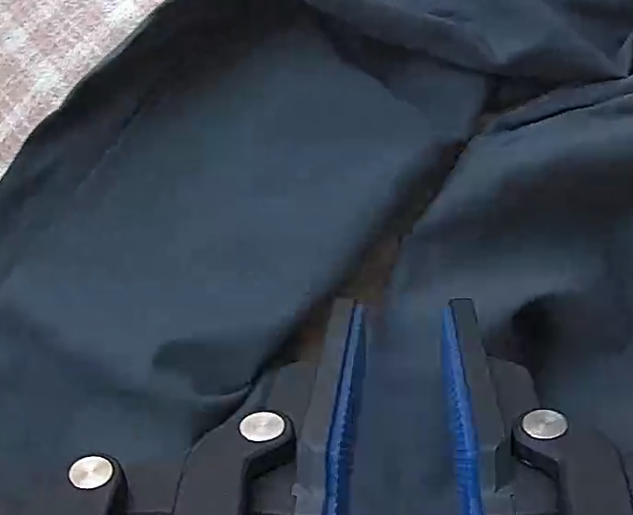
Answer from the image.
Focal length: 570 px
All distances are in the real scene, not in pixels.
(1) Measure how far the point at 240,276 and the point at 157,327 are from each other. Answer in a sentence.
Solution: As the crow flies, the point at 240,276 to the point at 157,327 is 3.4 cm.
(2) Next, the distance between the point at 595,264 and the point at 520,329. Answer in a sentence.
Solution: Between the point at 595,264 and the point at 520,329, the distance is 3.2 cm.
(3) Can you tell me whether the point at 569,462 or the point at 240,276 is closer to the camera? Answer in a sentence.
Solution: Of the point at 569,462 and the point at 240,276, the one in front from the camera's view is the point at 569,462.
